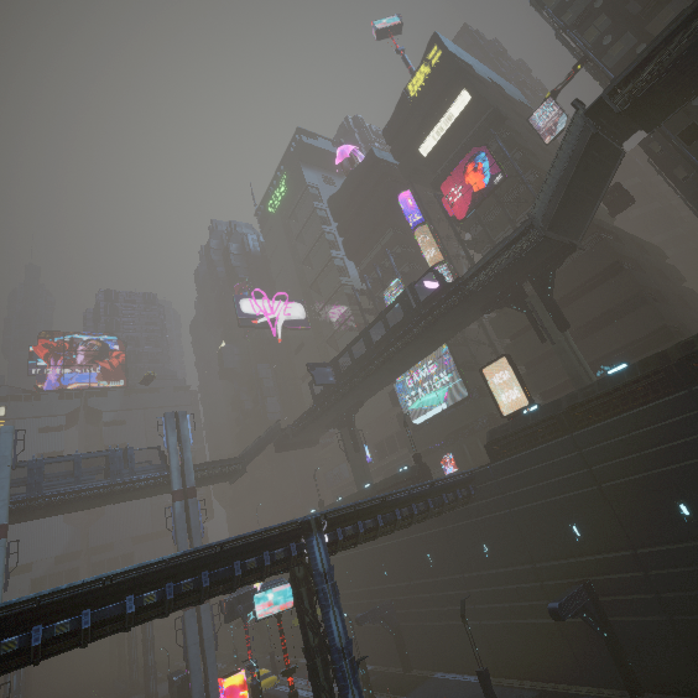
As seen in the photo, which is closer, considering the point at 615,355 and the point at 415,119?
the point at 615,355

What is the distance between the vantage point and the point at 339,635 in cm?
1817

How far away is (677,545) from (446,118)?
41807mm

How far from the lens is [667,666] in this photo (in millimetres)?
18794

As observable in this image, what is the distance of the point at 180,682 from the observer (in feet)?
123

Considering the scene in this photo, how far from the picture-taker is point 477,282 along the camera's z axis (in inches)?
1105

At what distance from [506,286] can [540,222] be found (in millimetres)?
5854

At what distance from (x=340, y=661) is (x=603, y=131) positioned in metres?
31.2

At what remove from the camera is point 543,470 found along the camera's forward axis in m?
23.3

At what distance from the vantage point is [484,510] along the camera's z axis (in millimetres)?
26598

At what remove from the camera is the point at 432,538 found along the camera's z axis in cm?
3033

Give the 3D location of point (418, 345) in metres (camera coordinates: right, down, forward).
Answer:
(6.20, -0.36, 34.81)

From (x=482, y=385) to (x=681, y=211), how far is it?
209 feet

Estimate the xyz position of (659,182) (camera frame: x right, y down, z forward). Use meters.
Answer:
(59.66, -32.15, 74.19)

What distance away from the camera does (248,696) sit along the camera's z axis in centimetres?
3971

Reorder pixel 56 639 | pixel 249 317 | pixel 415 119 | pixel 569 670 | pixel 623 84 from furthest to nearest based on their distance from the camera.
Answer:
pixel 249 317 > pixel 415 119 > pixel 569 670 > pixel 623 84 > pixel 56 639

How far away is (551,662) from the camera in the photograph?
916 inches

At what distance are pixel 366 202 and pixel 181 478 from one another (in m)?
41.6

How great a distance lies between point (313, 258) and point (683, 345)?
63488mm

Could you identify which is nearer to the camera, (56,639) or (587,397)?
(56,639)

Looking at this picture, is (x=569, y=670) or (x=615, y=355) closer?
(x=569, y=670)

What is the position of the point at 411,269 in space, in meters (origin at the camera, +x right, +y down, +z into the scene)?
(7.76, -9.96, 48.47)

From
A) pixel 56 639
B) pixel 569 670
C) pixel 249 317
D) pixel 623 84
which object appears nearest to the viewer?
pixel 56 639
